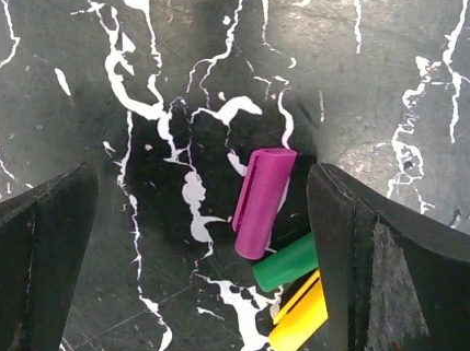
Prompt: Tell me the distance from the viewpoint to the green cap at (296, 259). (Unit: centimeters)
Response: roughly 15.6 cm

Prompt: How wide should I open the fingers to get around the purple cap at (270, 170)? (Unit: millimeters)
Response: roughly 14 mm

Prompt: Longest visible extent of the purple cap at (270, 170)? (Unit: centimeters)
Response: roughly 4.1 cm

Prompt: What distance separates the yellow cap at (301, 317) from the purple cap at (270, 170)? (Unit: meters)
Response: roughly 0.061 m

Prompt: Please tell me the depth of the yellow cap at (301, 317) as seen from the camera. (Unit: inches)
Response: roughly 6.4 in

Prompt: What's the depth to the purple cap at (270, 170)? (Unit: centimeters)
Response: roughly 14.7 cm

